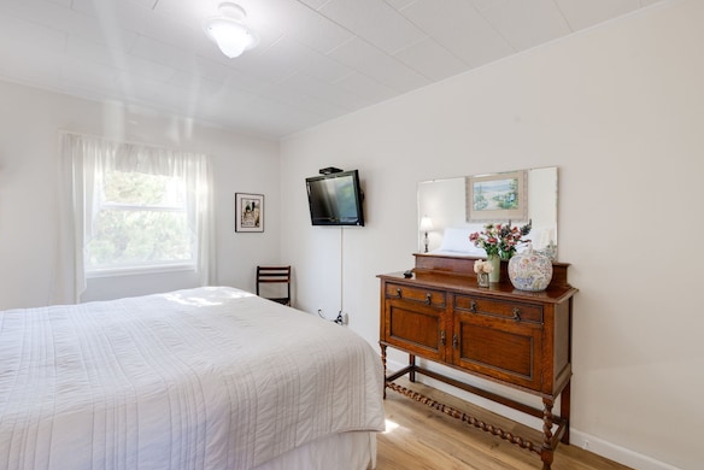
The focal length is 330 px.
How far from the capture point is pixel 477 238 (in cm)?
231

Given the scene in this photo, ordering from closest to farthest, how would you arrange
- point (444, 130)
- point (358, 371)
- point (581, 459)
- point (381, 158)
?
point (358, 371), point (581, 459), point (444, 130), point (381, 158)

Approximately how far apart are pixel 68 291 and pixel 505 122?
411 centimetres

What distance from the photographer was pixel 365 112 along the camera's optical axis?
135 inches

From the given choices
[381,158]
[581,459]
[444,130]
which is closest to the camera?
[581,459]

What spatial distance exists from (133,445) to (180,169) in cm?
338

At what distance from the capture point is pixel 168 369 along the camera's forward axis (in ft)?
4.26

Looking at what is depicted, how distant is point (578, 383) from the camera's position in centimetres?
210

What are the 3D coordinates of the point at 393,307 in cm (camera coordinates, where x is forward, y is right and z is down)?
(256, 32, 56)

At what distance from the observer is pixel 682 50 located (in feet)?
5.73

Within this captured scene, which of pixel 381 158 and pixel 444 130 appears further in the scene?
pixel 381 158

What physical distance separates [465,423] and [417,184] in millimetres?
1899

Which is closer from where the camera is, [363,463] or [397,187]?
[363,463]

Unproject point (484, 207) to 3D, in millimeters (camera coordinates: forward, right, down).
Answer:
(2492, 997, -205)

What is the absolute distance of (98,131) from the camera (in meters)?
3.35

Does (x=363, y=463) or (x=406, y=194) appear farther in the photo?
(x=406, y=194)

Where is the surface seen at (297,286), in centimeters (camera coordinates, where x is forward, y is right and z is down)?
(445, -73, 68)

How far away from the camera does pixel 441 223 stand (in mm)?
2751

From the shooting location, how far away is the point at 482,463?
1.94m

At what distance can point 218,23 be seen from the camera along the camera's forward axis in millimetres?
1851

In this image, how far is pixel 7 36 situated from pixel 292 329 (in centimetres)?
268

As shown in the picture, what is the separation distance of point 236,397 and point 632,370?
2.18 m

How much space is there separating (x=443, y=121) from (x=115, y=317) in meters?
2.75
